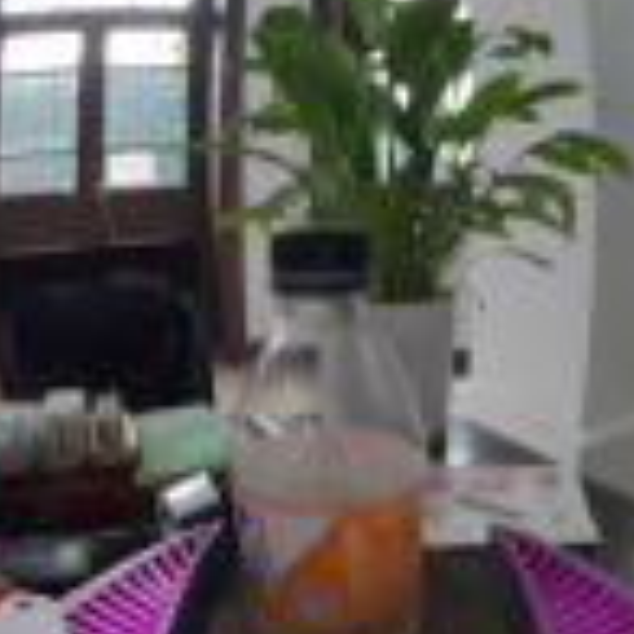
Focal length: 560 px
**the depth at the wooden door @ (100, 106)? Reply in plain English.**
3.47 metres, roughly.

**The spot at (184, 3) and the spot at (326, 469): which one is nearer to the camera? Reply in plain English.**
The spot at (326, 469) is the nearer one.

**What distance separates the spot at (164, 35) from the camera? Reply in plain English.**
That's 3.54 metres.

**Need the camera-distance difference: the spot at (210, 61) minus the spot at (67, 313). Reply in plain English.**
by 2.71 metres

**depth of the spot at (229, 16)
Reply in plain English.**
Approximately 3.44 metres.

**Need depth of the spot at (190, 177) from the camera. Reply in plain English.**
It's roughly 3.82 metres from the lens.

